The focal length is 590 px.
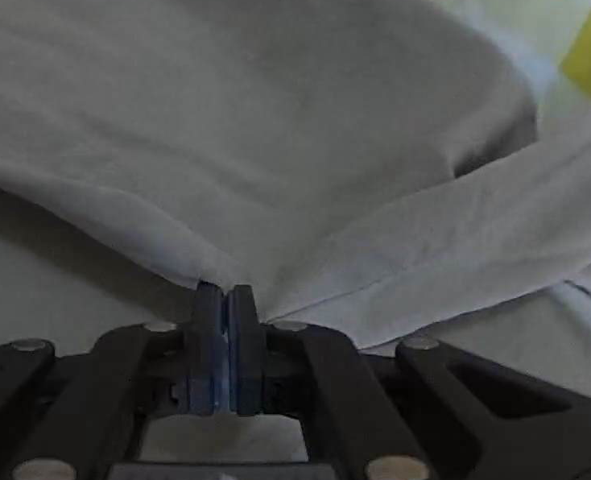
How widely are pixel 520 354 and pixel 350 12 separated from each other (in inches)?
5.99

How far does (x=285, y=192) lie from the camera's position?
188 millimetres

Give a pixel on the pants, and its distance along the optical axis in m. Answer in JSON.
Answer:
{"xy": [163, 65], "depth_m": 0.219}

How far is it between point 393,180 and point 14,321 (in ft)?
0.432

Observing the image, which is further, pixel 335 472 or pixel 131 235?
pixel 131 235

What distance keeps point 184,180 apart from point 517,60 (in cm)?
16.6

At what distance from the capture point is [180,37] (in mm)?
231

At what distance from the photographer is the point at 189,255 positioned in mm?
167

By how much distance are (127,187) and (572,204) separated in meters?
0.147

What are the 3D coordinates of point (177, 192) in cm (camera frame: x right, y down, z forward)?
(-3.6, -1.4, 18.1)

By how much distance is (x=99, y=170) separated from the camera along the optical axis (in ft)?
0.595

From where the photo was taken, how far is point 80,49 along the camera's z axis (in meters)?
0.216

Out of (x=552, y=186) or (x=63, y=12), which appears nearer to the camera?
(x=552, y=186)

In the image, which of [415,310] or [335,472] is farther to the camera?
[415,310]

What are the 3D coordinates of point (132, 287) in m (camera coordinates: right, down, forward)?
(-0.049, 0.015, 0.177)

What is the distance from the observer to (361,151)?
0.658 ft

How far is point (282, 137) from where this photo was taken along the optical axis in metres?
0.200

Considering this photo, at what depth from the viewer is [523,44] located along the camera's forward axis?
0.259 meters
